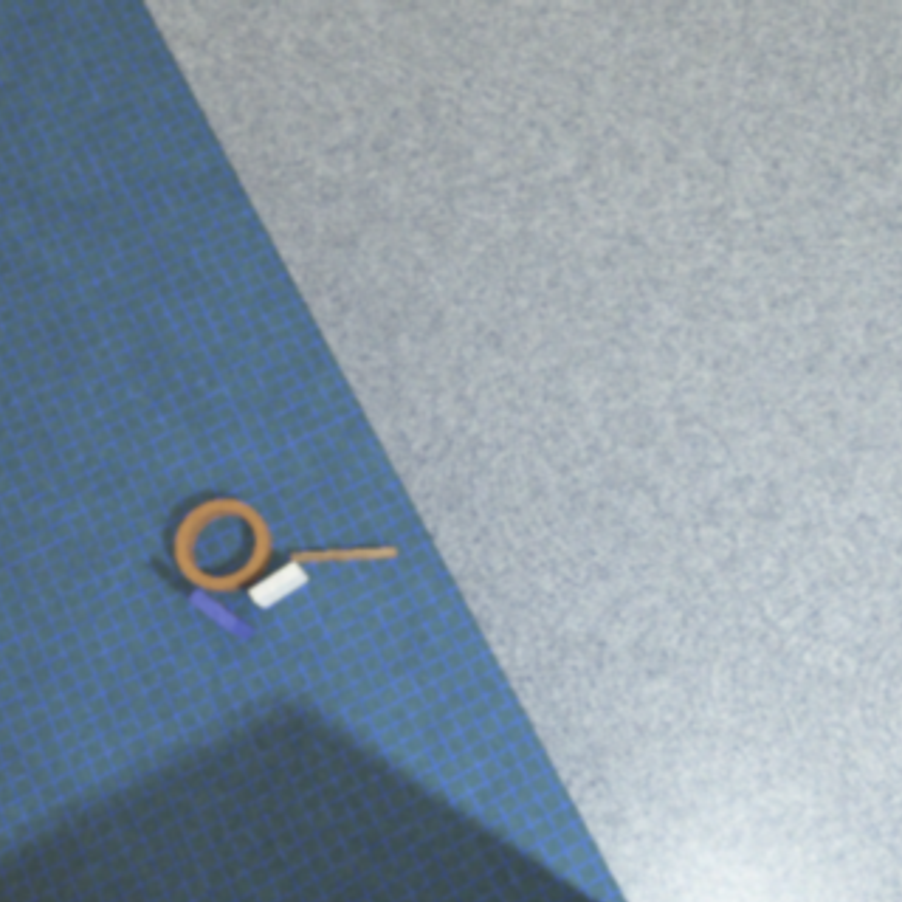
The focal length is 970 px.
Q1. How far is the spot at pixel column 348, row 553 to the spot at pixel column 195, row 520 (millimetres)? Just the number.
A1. 171

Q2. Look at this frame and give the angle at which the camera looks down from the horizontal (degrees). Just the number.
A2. 71

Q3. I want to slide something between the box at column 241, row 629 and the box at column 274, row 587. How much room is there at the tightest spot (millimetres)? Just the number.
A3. 24

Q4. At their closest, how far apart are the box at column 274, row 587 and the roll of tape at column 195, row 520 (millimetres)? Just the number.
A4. 18

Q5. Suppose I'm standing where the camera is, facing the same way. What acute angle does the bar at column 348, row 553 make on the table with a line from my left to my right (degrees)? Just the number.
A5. 2

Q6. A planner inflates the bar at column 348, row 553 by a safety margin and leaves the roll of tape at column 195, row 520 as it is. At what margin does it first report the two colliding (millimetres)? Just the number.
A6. 25

